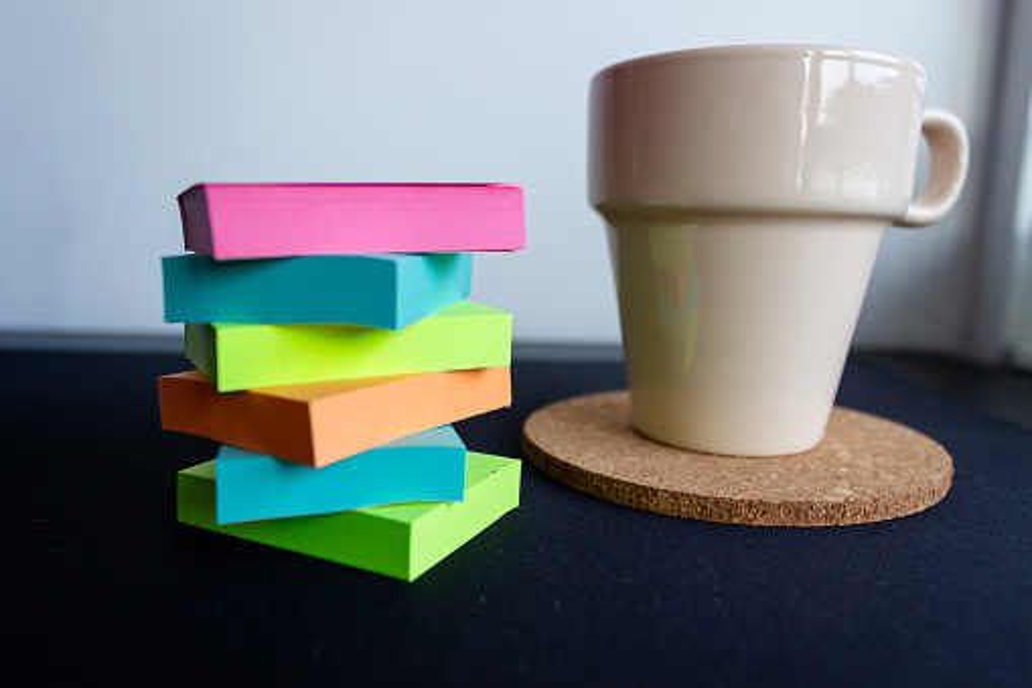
what depth is the stack of sticky note pad at (341, 368) at
Report lengths in cm. Digits only. -> 18.0
I want the depth gap: how far behind the orange sticky note pad at (329, 413) is the round coaster at (743, 486) in cm? Digits only. -> 4.1
Between the orange sticky note pad at (329, 413) and the round coaster at (743, 486), how far is it in cm? Digits only. -> 9.5
Which one is more in the foreground, the pink sticky note pad at (349, 218) or the ceramic mug at (755, 228)? -> pink sticky note pad
Estimate the extra distance from the camera to pixel (619, 496) compared with the lime green sticky note pad at (374, 526). Report lengths in cm. Digits only. -> 3.9
Compute the norm of the vector from the pink sticky note pad at (349, 218) to the stack of sticky note pad at (341, 368). Report lengths in cm. Digits only. -> 2.9
Distance of pixel (771, 421) from the lens in cm? Digits only. -> 23.0
